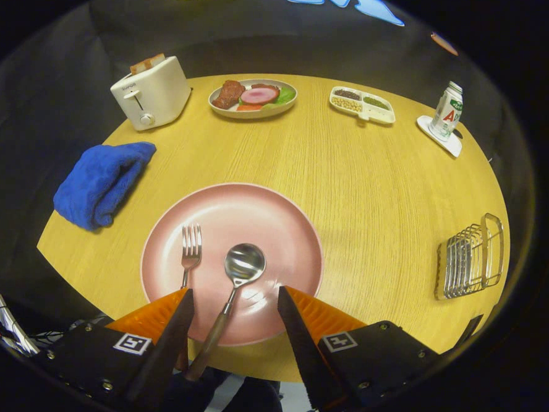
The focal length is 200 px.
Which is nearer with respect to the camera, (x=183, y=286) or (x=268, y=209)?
(x=183, y=286)

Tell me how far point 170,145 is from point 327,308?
40.3 centimetres

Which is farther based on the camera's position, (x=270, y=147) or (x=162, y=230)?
(x=270, y=147)

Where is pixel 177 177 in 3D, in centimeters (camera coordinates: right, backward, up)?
(-15.7, -30.2, 5.6)

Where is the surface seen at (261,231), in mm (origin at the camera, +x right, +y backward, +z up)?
(-15, -241, -35)

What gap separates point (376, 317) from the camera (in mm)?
185

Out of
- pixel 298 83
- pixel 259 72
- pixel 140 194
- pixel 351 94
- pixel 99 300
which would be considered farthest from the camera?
pixel 259 72

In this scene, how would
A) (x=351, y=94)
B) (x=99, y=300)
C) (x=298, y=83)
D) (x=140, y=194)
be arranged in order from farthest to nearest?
(x=298, y=83) > (x=351, y=94) > (x=140, y=194) > (x=99, y=300)

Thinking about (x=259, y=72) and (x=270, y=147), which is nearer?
(x=270, y=147)

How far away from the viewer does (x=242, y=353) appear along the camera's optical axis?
16.1cm

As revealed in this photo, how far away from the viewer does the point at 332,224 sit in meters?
0.25

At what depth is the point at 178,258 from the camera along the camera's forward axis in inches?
8.70

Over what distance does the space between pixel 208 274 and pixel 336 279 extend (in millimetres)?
151

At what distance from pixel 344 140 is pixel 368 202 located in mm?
152

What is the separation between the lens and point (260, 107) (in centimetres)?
38.4

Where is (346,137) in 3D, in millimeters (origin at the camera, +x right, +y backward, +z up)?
(143, -353, 148)

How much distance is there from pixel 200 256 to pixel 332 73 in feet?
2.36

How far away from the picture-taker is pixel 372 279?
212mm

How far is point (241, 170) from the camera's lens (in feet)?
1.01

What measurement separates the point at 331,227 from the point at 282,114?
0.977 ft

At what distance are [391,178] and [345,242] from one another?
0.16m

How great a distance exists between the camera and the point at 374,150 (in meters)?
0.34

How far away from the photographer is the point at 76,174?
0.23 meters
